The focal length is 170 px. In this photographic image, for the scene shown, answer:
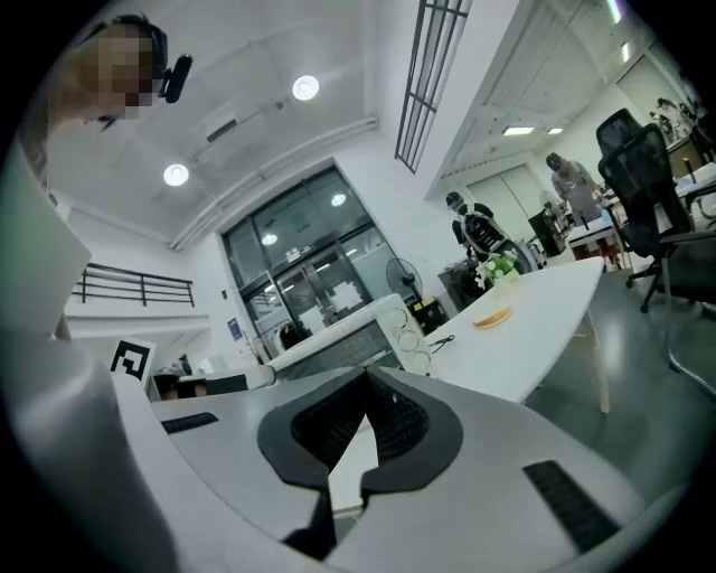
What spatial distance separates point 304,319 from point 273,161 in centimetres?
354.1

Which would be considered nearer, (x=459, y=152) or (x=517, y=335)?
(x=517, y=335)

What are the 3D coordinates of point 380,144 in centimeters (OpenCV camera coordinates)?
(32.6, -344.5, 342.8)

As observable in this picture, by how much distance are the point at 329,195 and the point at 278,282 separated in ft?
7.661

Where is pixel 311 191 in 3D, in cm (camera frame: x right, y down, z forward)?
(-135.8, -228.3, 369.6)

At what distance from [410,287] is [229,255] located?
419.8cm

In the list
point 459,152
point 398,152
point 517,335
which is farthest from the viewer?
point 398,152

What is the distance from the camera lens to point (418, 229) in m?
3.187

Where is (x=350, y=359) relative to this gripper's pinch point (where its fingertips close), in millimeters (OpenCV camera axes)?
(-57, 230, 509)

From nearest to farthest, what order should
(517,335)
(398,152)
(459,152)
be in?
(517,335)
(459,152)
(398,152)

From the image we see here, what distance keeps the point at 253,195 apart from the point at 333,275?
9.209 feet

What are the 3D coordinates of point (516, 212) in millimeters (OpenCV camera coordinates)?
(3904, -1940, 3379)

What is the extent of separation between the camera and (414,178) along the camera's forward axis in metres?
3.106

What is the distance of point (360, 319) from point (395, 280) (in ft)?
9.332

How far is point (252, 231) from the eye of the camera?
3.528 meters

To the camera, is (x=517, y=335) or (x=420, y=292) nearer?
(x=517, y=335)

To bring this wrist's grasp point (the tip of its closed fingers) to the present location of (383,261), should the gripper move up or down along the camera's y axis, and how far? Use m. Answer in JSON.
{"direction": "up", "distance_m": 0.553}

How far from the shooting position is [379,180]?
3.321 metres

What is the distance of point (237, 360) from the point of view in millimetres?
2846

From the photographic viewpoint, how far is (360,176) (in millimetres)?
3345

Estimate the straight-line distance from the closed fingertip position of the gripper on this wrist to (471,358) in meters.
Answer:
0.439

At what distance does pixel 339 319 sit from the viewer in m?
3.306

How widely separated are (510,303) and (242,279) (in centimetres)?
454.7

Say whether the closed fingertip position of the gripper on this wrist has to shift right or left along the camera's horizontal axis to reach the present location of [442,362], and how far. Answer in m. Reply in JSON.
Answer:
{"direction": "right", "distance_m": 0.242}

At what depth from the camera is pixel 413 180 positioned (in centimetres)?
320.0

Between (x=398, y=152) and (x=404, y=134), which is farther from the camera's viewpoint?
(x=398, y=152)

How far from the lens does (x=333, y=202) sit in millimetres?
3660
